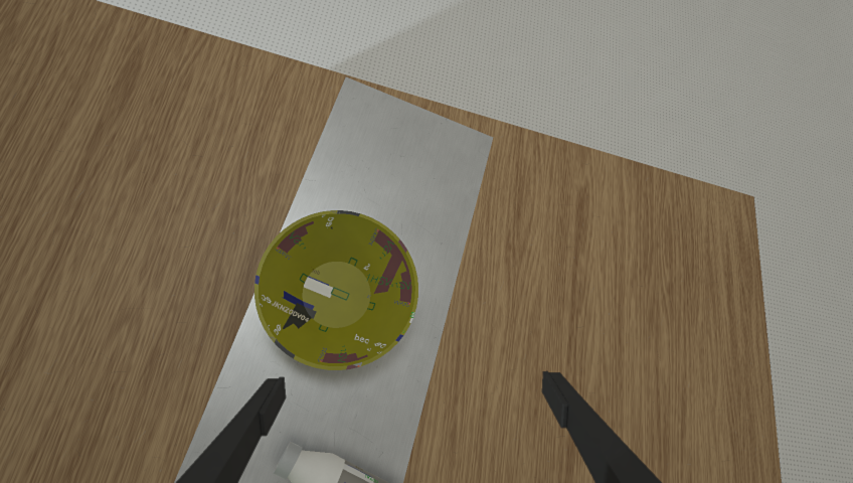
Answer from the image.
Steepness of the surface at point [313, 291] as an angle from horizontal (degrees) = 0
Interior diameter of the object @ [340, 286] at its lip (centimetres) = 15.6
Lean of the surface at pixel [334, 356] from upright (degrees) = 39
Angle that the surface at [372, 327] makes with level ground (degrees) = 48
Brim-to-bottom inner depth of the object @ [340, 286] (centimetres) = 4.7
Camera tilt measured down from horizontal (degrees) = 68
